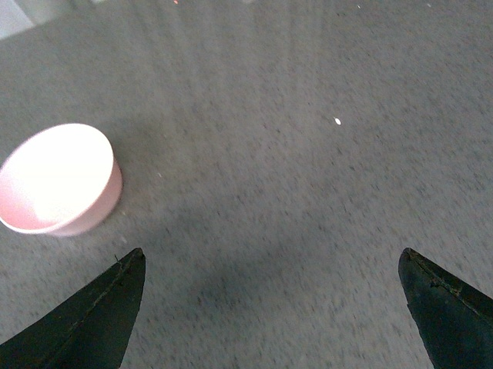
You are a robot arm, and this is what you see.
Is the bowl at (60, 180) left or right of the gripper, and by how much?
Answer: Left by 20.6 centimeters
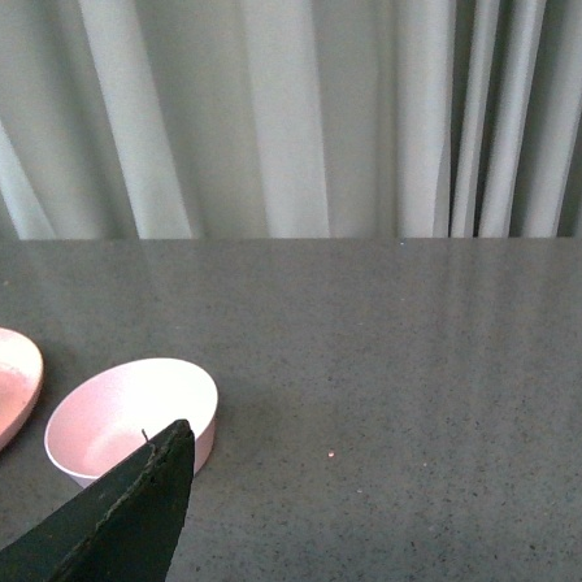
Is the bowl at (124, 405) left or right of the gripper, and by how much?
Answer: Left by 20.1 centimeters
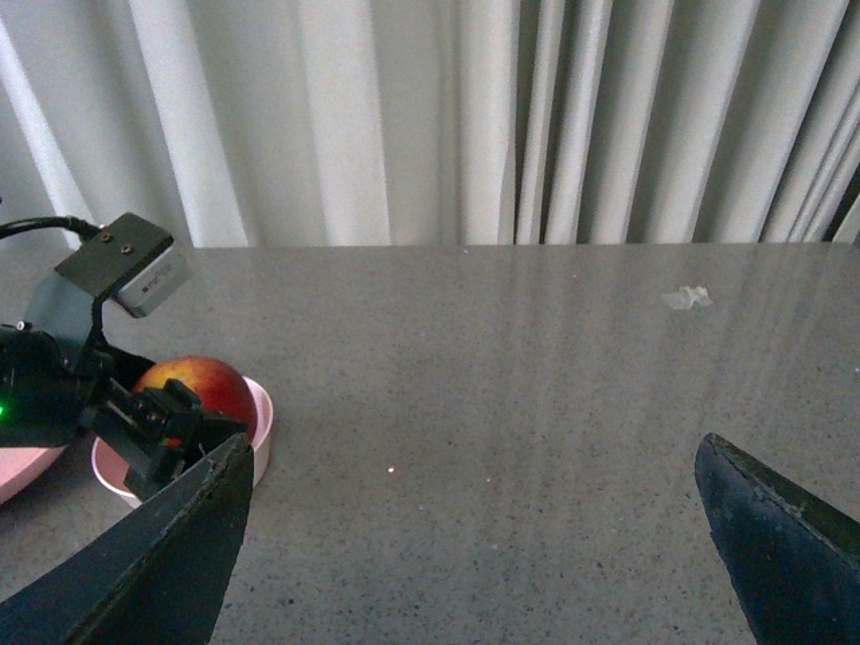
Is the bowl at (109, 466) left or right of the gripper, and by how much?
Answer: Left by 22.1 centimeters
